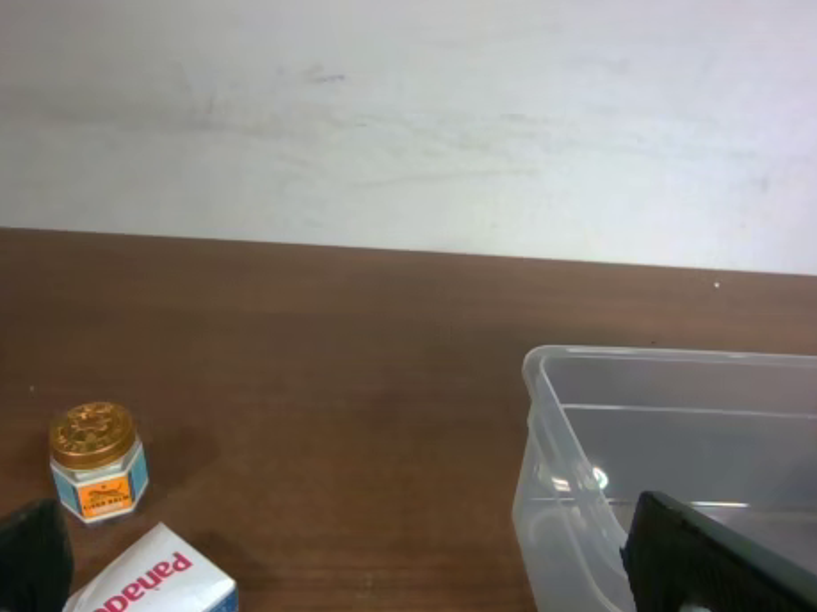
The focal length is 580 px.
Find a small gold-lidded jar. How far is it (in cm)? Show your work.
Pixel: (93, 438)
Edge pixels: (83, 406), (111, 516)
Size in pixels = √((111 - 83)² + (516 - 406)²) = 114 px
Actual size ≈ 5.7 cm
Distance from the camera = focal length × actual size / size in pixels = 580 × 5.7 / 114 = 29.0 cm
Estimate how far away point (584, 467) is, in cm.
21.8
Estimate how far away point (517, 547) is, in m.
0.301
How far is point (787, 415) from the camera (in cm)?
29.1
